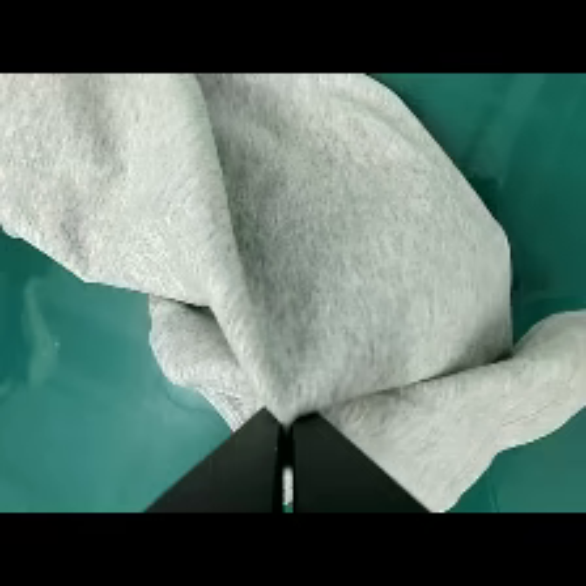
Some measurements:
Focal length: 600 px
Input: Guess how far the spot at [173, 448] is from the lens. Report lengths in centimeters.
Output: 36.3 centimeters, roughly.
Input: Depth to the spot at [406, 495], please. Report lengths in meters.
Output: Close to 0.108 meters.
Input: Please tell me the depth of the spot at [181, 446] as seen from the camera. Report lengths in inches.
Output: It's about 14.2 inches away.
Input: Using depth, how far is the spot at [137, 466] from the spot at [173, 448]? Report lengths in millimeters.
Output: Close to 30 millimeters.
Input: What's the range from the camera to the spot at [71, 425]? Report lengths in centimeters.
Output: The depth is 38.2 centimeters.
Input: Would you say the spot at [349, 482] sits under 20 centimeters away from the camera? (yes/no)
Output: yes
